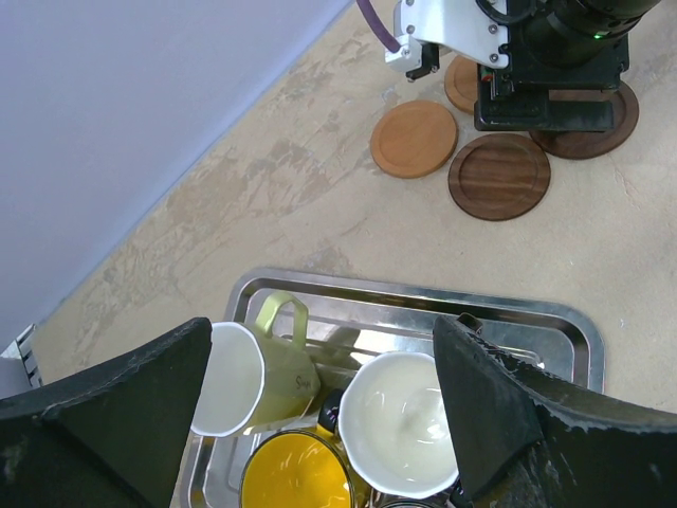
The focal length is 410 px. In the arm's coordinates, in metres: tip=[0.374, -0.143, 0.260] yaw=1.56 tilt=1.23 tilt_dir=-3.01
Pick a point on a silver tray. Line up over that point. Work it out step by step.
Silver tray: at (363, 320)
Spot straight below the gripper: (435, 379)
Error right in the image ≈ -0.064 m
Error up in the image ≈ 0.056 m
Image right, in the arm's axes = (cos(yaw), sin(yaw)) = (cos(1.56), sin(1.56)) = (0.011, 1.000)
Image up, in the arm's axes = (-sin(yaw), cos(yaw)) = (-1.000, 0.011)
Move = error right × image right + error up × image up = -0.064 × (0.011, 1.000) + 0.056 × (-1.000, 0.011) = (-0.057, -0.063) m
Target = tip + move = (0.374, -0.143) + (-0.057, -0.063) = (0.317, -0.206) m
Distance to move = √((-0.057)² + (-0.063)²) = 0.085 m
Lined up before moving (within 0.02 m)? 0.085 ≥ 0.02, so no
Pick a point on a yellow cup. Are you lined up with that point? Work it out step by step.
Yellow cup: at (299, 468)
Spot straight below the gripper: (435, 379)
Error right in the image ≈ -0.094 m
Error up in the image ≈ -0.066 m
Image right, in the arm's axes = (cos(yaw), sin(yaw)) = (cos(1.56), sin(1.56)) = (0.011, 1.000)
Image up, in the arm's axes = (-sin(yaw), cos(yaw)) = (-1.000, 0.011)
Move = error right × image right + error up × image up = -0.094 × (0.011, 1.000) + (-0.066) × (-1.000, 0.011) = (0.065, -0.095) m
Target = tip + move = (0.374, -0.143) + (0.065, -0.095) = (0.439, -0.238) m
Distance to move = √(0.065² + (-0.095)²) = 0.115 m
Lined up (within 0.02 m)? 0.115 ≥ 0.02, so no
